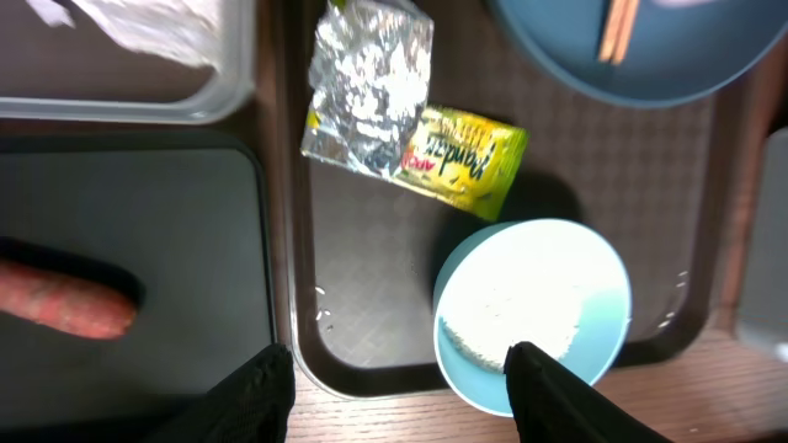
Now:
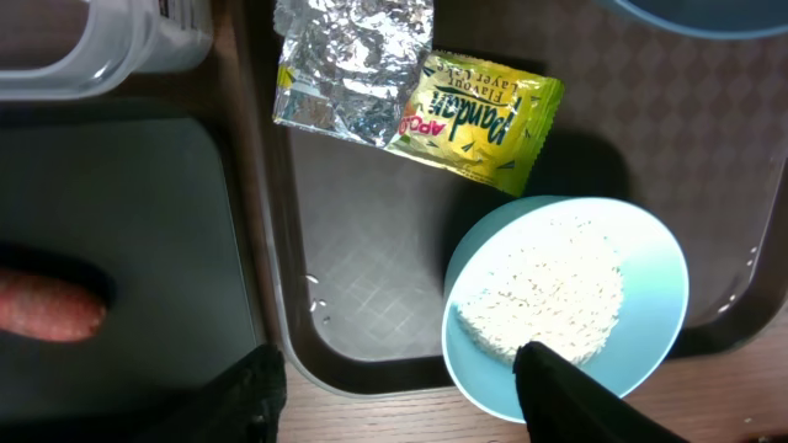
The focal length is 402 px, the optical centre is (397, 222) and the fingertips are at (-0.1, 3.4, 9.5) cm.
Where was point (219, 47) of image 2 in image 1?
[260, 95]
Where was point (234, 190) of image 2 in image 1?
[265, 211]
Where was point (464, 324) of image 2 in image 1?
[449, 333]
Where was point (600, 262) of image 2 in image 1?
[560, 280]
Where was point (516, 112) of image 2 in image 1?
[491, 155]
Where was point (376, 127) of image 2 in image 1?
[381, 162]
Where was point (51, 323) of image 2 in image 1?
[92, 320]
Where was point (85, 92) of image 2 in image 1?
[197, 122]
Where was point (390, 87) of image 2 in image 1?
[393, 132]
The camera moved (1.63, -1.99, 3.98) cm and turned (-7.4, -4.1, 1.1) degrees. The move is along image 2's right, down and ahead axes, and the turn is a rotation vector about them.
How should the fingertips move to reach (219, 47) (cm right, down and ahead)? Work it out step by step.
Same point in image 1: (260, 95)
Lens distortion: small
Corrected for the turn = (260, 95) rotated by (7.4, 4.1, -1.1) degrees = (282, 41)
Disparity in x = 282 - 219 = 63 px
Pixels from centre = 282 - 397 = -115 px
Depth = (focal length × move right - pixels from centre × move ahead) / disparity = (402 × 1.63 - (-115) × 3.98) / 63 = (655.26 - (-457.7)) / 63 = 1112.96 / 63 = 17.7 cm
Right of the camera ≈ -7.9 cm
Down from the camera ≈ -7.8 cm
From the fingertips = (right, down, depth) - fingertips = (-7.9, -7.8, 17.7) - (-0.1, 3.4, 9.5) = (-7.8, -11.2, 8.2) cm
Would the fingertips close on that exact spot? no
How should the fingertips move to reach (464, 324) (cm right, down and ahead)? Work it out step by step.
Same point in image 1: (449, 333)
Lens distortion: small
Corrected for the turn = (449, 333) rotated by (7.4, 4.1, -1.1) degrees = (478, 278)
Disparity in y = 278 - 324 = -46 px
Pixels from centre = 278 - 222 = 56 px
Depth = (focal length × move down - pixels from centre × move ahead) / disparity = (402 × (-1.99) - 56 × 3.98) / (-46) = (-799.98 - 222.88) / (-46) = -1022.86 / (-46) = 22.2 cm
Right of the camera = (x - centre x) × depth / focal length = (464 - 397) × 22.2 / 402 = 3.7 cm
Down from the camera = (y - centre y) × depth / focal length = (324 - 222) × 22.2 / 402 = 5.6 cm
From the fingertips = (right, down, depth) - fingertips = (3.7, 5.6, 22.2) - (-0.1, 3.4, 9.5) = (3.8, 2.2, 12.7) cm
Would the fingertips close on that exact spot? no
